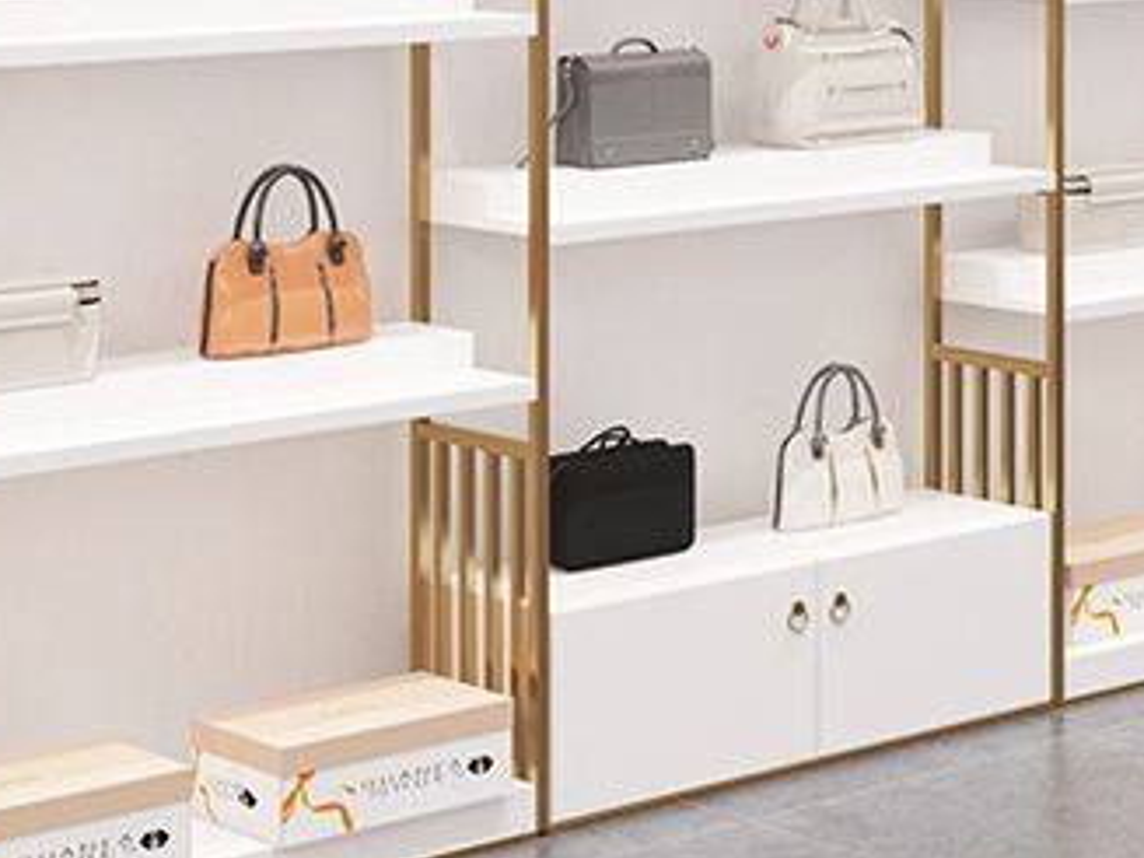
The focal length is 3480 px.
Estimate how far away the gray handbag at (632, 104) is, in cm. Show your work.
Edge pixels: (553, 104), (715, 104)
Physical size ≈ 26.3 cm
Size in pixels = 715 - 553 = 162 px
Distance = focal length * physical size / size in pixels = 3480 * 26.3 / 162 = 565.0 cm
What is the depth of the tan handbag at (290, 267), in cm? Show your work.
Edge pixels: (285, 163), (285, 356)
Physical size ≈ 28.8 cm
Size in pixels = 356 - 163 = 193 px
Distance = focal length * physical size / size in pixels = 3480 * 28.8 / 193 = 519.3 cm
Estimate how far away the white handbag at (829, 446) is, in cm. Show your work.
Edge pixels: (837, 361), (837, 526)
Physical size ≈ 28.2 cm
Size in pixels = 526 - 361 = 165 px
Distance = focal length * physical size / size in pixels = 3480 * 28.2 / 165 = 594.8 cm
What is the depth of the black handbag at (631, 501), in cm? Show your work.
Edge pixels: (547, 501), (697, 501)
Physical size ≈ 24.1 cm
Size in pixels = 697 - 547 = 150 px
Distance = focal length * physical size / size in pixels = 3480 * 24.1 / 150 = 559.1 cm
